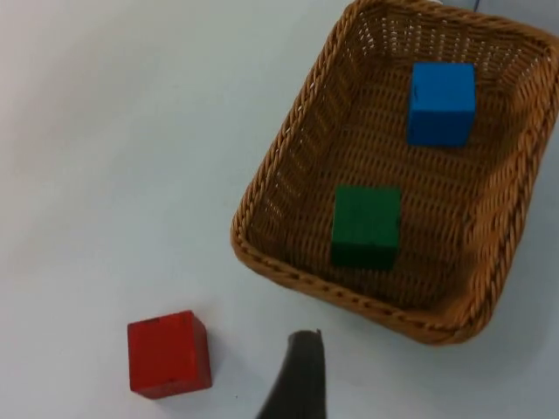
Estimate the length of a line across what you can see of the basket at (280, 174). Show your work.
Actual size ≈ 19.8 cm
Opposite edges: (291, 108), (529, 206)
Size in pixels = √((529 - 291)² + (206 - 108)²) = 257 px
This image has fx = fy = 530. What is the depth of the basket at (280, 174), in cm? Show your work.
Distance = focal length · actual size / size in pixels = 530 · 19.8 / 257 = 40.8 cm
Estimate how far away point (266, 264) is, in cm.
38.7
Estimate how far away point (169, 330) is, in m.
0.39
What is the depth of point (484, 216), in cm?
41.8
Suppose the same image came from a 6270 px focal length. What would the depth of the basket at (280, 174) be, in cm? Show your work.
Distance = focal length · actual size / size in pixels = 6270 · 19.8 / 257 = 483.1 cm
